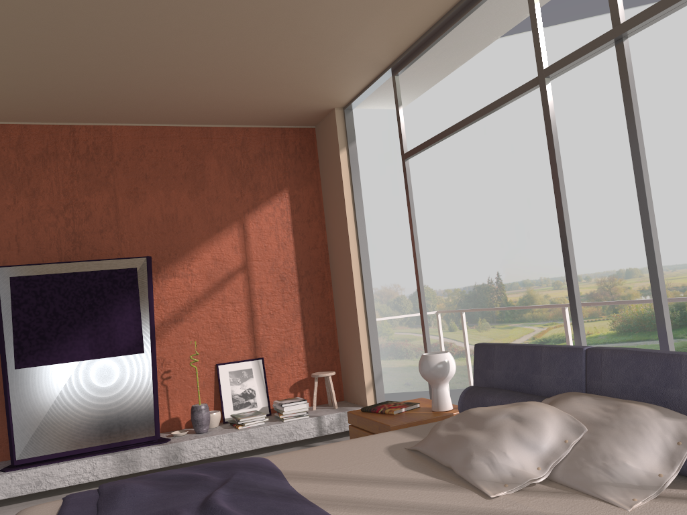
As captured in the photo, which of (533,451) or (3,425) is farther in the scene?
(3,425)

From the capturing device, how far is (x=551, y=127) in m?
3.26

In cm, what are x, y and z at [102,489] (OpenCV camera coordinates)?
(-102, 98, 252)

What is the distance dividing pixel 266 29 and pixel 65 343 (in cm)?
293

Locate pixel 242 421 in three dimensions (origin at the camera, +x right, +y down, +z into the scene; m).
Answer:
(-0.88, 1.44, 5.21)

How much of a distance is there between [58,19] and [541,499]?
366 cm

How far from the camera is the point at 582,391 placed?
2.58 m

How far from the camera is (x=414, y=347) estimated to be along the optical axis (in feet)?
73.7

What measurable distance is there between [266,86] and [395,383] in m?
18.8

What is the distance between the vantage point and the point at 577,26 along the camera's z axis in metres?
21.2

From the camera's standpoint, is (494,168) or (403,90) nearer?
(403,90)

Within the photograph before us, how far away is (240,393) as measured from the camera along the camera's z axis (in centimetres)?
565

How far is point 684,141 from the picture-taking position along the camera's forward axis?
65.8 feet

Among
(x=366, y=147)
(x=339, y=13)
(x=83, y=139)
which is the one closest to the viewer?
(x=339, y=13)

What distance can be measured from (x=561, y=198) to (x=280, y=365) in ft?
11.5

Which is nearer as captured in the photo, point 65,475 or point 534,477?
point 534,477

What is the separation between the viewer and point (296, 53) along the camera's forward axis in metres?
4.47

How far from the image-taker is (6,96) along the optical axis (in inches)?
184

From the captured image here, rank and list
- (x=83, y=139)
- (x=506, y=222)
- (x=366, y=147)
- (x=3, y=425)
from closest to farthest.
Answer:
1. (x=3, y=425)
2. (x=83, y=139)
3. (x=506, y=222)
4. (x=366, y=147)

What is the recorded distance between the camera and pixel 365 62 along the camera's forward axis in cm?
477

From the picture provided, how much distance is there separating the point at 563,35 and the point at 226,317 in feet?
65.4

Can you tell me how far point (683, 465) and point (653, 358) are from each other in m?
0.46

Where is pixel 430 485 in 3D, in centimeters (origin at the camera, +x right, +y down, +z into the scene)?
(32, 83, 217)
